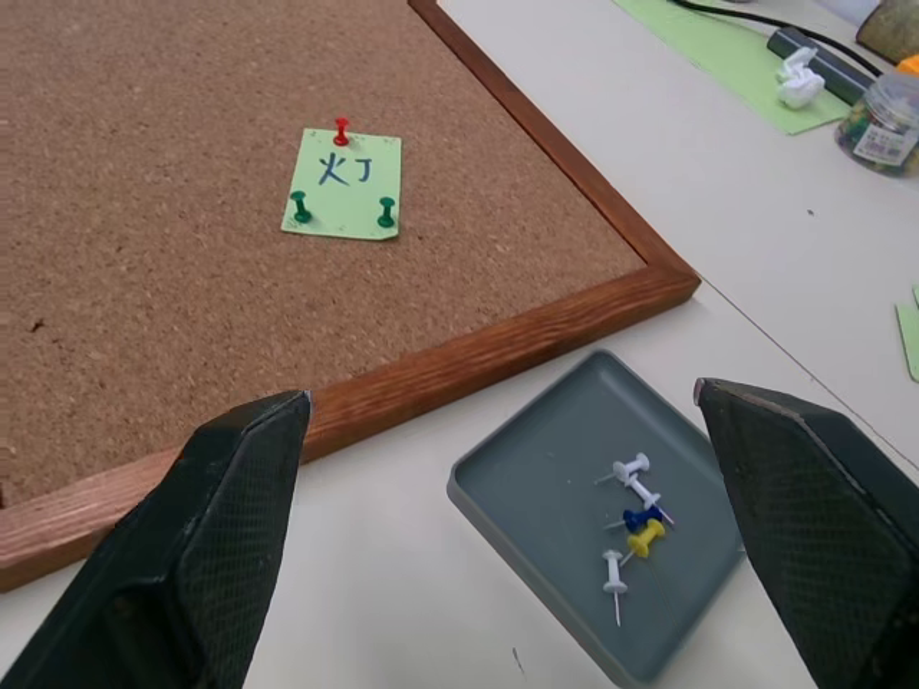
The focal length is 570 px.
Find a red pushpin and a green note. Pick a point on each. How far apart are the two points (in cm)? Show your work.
Red pushpin: at (342, 122), depth ≈ 27.4 cm
Green note: at (342, 180), depth ≈ 26.4 cm
Difference across the image ≈ 3.2 cm
Depth difference = 27.4 − 26.4 = 1.0 cm
Total distance = √(difference across the image² + depth difference²) = √(3.2² + 1.0²) = 3.4 cm
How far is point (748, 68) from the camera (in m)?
0.414
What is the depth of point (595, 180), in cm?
29.4
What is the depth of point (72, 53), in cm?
28.5
